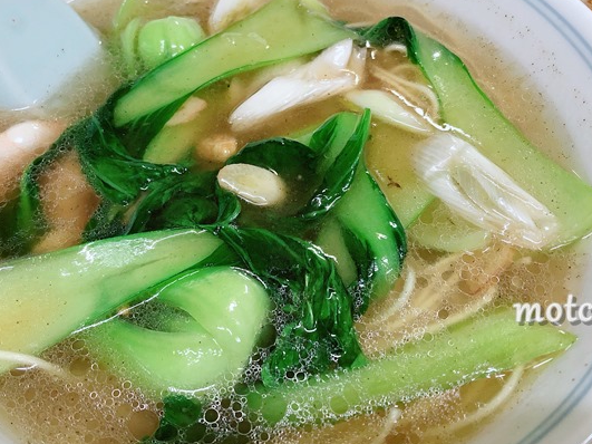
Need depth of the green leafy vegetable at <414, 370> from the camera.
22.6 cm
